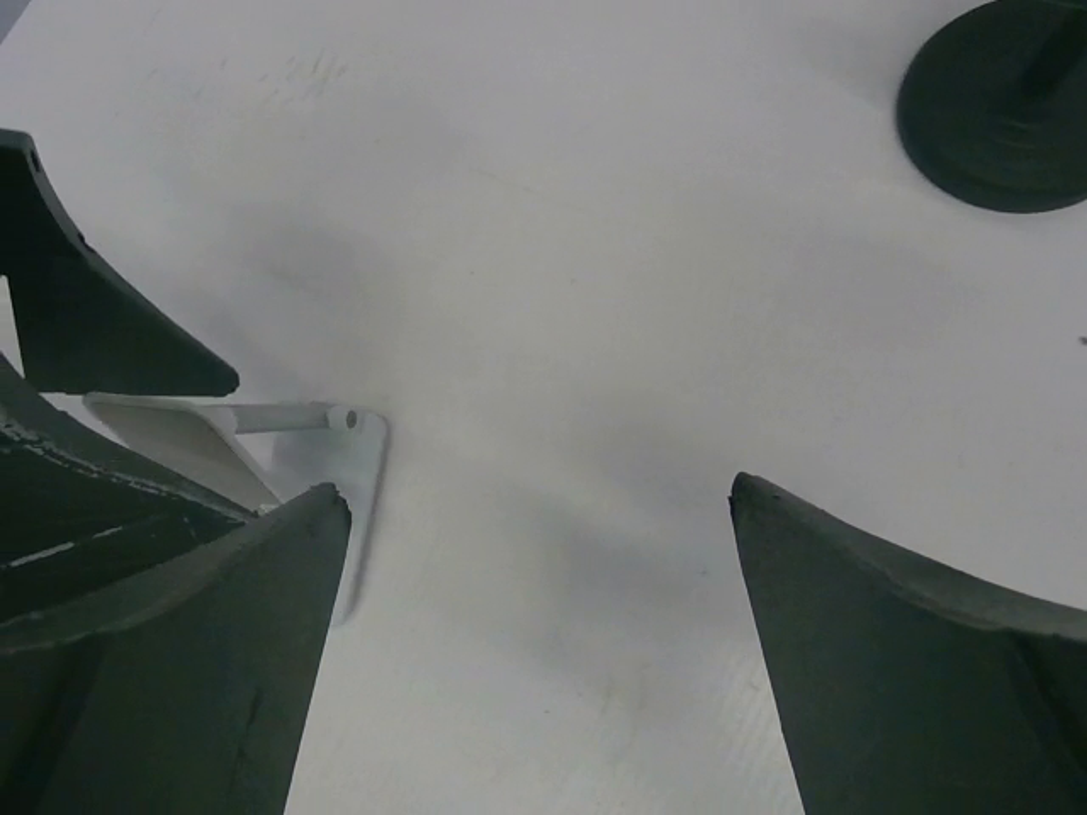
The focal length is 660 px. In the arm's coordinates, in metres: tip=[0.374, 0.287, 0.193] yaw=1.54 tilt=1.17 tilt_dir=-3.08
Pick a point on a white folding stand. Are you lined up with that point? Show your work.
White folding stand: at (197, 449)
Where the gripper would land, going straight down: (616, 553)
Error right in the image ≈ -0.168 m
Error up in the image ≈ 0.039 m
Image right, in the arm's axes = (cos(yaw), sin(yaw)) = (cos(1.54), sin(1.54)) = (0.031, 1.000)
Image up, in the arm's axes = (-sin(yaw), cos(yaw)) = (-1.000, 0.031)
Move = error right × image right + error up × image up = -0.168 × (0.031, 1.000) + 0.039 × (-1.000, 0.031) = (-0.044, -0.167) m
Goal = tip + move = (0.374, 0.287) + (-0.044, -0.167) = (0.330, 0.120) m
Distance to move = √((-0.044)² + (-0.167)²) = 0.173 m
Lined up (within 0.02 m)? 0.173 ≥ 0.02, so no
